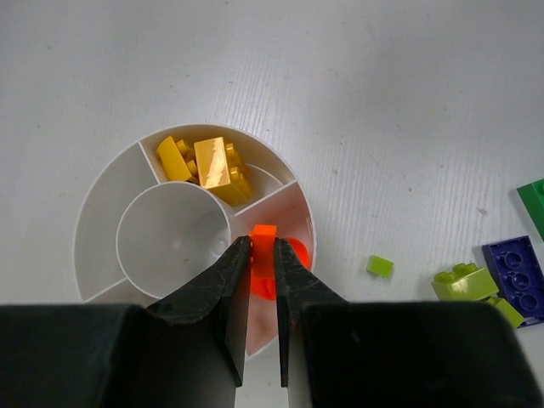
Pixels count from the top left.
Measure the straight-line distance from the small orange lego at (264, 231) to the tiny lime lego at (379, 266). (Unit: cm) 14.3 cm
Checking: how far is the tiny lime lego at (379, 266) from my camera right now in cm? 25.2 cm
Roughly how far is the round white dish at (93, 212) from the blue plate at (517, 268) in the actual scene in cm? 30.0 cm
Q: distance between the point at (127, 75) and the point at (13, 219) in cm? 17.2 cm
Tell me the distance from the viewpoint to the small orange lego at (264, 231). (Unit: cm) 14.1 cm
